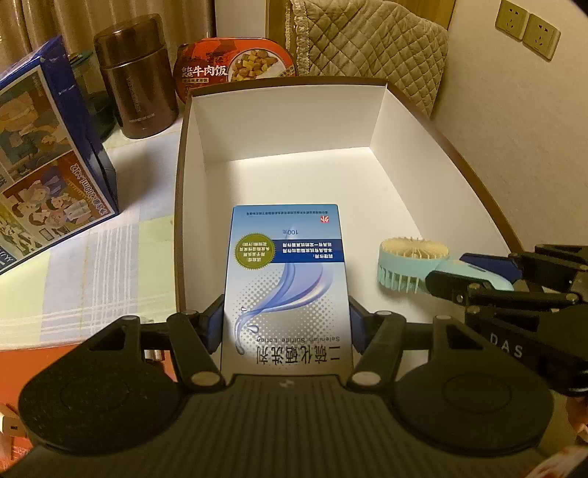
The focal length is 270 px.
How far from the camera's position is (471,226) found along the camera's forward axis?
8.30 inches

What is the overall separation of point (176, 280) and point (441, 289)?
0.556ft

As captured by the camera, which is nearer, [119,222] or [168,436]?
[168,436]

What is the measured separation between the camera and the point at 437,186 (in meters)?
0.255

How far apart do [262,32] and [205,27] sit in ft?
2.576

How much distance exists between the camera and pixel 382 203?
1.068 ft

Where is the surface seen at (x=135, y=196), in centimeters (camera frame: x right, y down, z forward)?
(-19.9, -4.9, 32.1)

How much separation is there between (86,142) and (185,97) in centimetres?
22.2

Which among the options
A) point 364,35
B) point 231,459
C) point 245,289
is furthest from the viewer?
point 364,35

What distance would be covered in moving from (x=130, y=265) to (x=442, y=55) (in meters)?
0.759

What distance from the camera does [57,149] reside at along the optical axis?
0.192m

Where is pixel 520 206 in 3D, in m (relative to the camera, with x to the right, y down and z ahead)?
(0.590, -0.069, 0.498)

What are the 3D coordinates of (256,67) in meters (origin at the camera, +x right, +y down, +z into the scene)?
(-0.046, -0.257, 0.368)

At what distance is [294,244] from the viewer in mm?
142

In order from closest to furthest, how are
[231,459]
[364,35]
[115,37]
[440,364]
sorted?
[231,459], [440,364], [115,37], [364,35]

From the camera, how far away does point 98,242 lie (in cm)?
27.9

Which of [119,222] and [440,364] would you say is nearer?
[440,364]

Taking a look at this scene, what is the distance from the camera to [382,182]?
0.346 metres

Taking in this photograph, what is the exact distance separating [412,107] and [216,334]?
1.000 ft

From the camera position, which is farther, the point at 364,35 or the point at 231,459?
the point at 364,35

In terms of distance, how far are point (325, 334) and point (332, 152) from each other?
305mm

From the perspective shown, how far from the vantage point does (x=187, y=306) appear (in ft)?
0.458

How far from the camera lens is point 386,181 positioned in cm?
34.8
